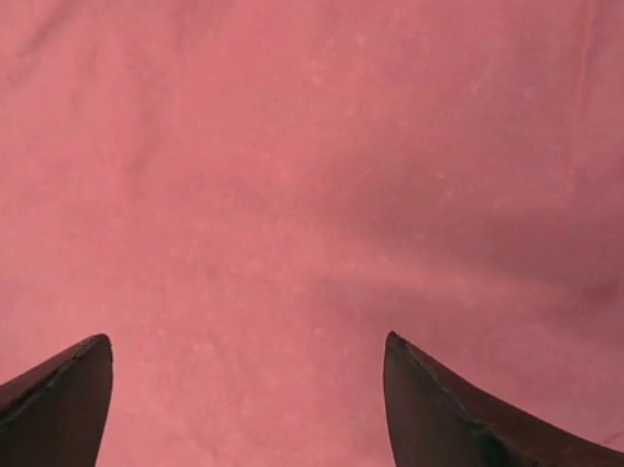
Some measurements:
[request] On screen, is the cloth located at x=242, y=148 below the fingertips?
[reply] No.
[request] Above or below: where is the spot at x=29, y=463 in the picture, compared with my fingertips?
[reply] In the picture, the spot at x=29, y=463 is below the fingertips.
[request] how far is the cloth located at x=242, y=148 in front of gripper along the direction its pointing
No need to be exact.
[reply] Roughly 11 cm ahead of the tips.
